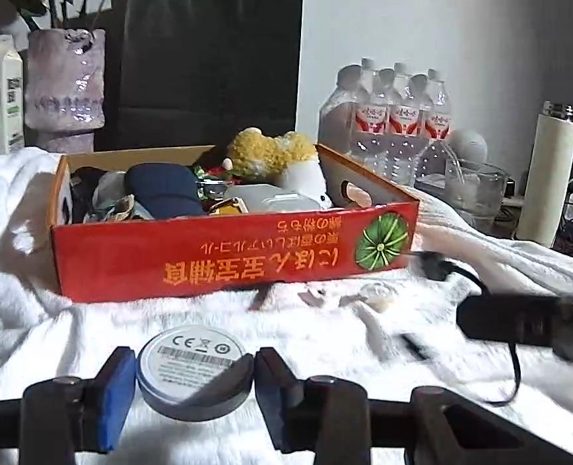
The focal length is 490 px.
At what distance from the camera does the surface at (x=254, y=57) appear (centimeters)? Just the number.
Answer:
65.9
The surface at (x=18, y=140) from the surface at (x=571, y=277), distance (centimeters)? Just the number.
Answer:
70.0
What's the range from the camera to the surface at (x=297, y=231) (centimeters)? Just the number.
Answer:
40.5
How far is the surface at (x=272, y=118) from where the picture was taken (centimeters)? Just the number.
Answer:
68.8
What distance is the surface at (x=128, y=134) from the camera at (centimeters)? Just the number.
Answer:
65.3
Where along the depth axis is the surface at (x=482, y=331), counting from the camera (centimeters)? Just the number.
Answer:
17.6
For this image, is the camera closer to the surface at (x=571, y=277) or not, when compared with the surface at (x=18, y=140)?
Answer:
yes
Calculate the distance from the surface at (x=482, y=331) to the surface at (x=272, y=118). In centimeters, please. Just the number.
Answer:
55.7
